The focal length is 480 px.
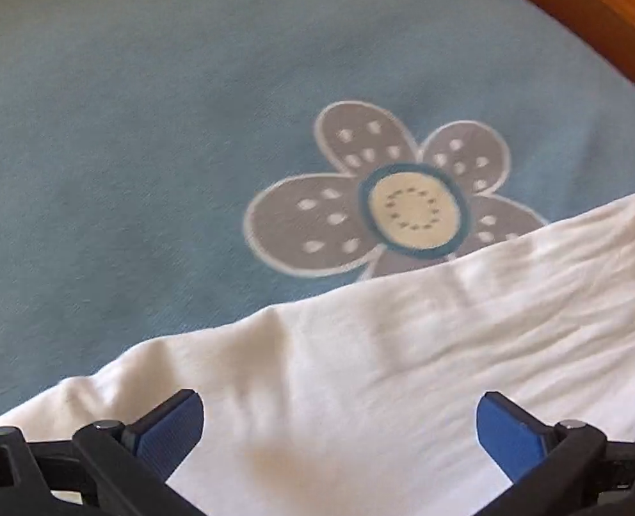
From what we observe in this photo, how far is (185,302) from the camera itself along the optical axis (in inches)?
7.32

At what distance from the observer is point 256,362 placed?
0.589 ft

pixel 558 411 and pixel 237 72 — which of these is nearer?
pixel 558 411

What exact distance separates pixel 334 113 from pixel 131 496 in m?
0.220

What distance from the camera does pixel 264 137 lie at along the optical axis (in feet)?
0.763

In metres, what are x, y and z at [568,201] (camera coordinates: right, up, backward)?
(0.146, 0.035, -0.250)

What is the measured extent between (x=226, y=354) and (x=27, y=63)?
213 mm

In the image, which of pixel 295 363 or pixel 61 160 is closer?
pixel 295 363

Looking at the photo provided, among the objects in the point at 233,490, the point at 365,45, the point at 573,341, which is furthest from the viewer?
the point at 365,45

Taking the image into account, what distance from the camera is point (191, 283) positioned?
19.0 centimetres

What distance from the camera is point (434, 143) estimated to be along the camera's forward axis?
25.3 centimetres

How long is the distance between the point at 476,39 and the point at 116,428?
1.104ft

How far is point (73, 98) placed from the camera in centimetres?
22.2

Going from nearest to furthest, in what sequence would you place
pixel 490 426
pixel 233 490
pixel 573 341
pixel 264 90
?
pixel 490 426
pixel 233 490
pixel 573 341
pixel 264 90

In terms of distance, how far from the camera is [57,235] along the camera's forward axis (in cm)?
18.7

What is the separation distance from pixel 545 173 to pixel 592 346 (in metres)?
0.109

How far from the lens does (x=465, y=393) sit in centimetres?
18.4

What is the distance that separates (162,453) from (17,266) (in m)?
0.123

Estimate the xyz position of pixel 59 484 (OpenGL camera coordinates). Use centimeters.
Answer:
(-5.5, -4.7, -8.2)

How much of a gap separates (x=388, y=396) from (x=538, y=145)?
18.7cm

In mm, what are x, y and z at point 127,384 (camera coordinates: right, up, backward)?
(-70, -45, -160)

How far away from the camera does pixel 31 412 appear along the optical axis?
5.64 inches
